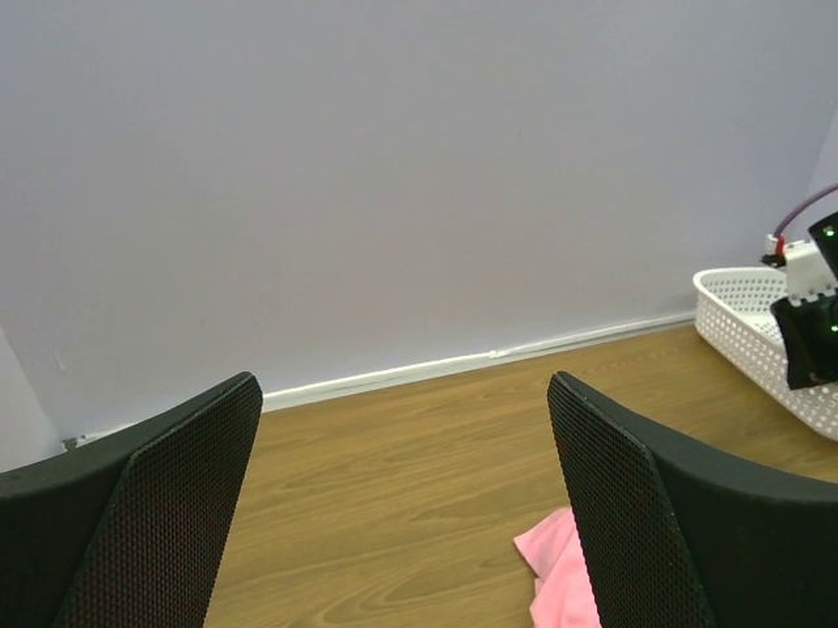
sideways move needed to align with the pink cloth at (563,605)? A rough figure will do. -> right 12 centimetres
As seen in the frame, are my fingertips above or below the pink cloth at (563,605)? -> above
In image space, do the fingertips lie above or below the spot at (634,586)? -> above
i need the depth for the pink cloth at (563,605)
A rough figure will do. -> 41 centimetres
